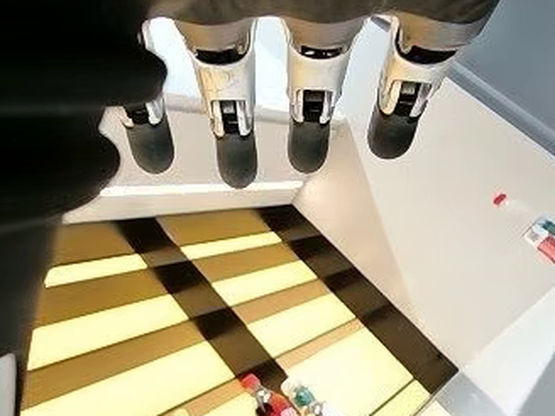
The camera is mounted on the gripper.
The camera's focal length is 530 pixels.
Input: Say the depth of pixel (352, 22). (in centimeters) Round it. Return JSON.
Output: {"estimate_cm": 12}
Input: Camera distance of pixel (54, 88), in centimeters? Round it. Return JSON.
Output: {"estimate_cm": 6}
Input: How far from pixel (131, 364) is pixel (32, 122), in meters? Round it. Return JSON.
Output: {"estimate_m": 0.82}
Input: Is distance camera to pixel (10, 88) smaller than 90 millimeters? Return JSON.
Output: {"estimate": true}
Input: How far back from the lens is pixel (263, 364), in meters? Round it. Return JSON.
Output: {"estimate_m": 0.93}
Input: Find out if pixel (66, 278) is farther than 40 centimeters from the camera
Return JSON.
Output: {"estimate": true}
